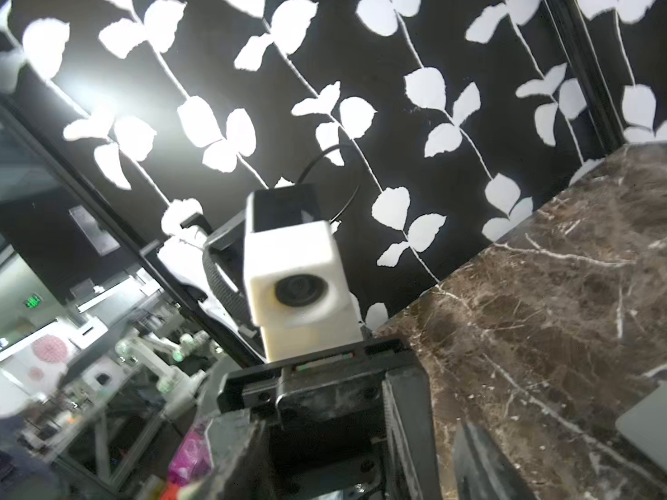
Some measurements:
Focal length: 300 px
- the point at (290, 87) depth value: 64.3 centimeters.
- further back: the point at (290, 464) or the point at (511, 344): The point at (511, 344).
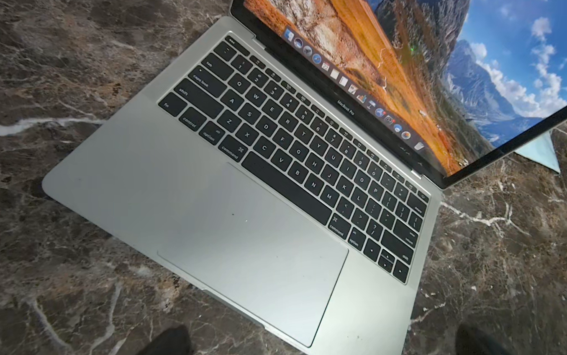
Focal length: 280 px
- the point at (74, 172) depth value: 22.0 centimeters.
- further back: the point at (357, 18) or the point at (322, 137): The point at (322, 137).
